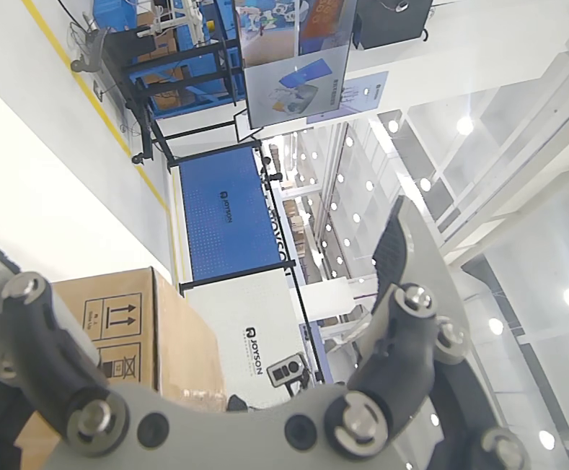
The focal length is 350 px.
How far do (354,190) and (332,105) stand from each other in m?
3.217

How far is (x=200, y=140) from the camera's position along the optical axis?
12.258 feet

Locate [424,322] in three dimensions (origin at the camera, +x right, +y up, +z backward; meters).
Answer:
(0.029, -0.018, -0.081)

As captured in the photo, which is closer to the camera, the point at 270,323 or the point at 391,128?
the point at 270,323

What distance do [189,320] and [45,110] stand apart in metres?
1.691

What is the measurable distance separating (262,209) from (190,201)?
821mm

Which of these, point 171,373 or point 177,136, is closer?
point 171,373

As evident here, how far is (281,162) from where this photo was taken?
561.1 centimetres

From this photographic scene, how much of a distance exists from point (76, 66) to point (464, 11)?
11.825ft

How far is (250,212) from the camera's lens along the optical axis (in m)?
3.650

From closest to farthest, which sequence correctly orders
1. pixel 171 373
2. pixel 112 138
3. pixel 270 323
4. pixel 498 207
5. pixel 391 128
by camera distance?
pixel 171 373 → pixel 112 138 → pixel 270 323 → pixel 498 207 → pixel 391 128

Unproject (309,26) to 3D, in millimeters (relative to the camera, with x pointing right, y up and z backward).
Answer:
(186, 1395, -2200)

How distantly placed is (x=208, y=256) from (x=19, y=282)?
3498 mm

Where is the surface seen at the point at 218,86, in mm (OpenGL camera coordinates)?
(-566, 1307, -2877)

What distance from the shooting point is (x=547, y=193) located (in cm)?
452.4

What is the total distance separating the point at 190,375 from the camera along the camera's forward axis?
327 millimetres

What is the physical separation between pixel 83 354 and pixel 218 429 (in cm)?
3.4

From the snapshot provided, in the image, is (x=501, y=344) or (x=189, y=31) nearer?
(x=189, y=31)

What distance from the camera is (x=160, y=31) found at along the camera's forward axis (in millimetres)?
2278

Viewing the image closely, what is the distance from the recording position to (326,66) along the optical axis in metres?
2.578

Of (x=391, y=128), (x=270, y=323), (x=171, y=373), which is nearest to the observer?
(x=171, y=373)

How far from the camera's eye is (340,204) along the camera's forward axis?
20.400ft

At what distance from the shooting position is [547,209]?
4.580 m
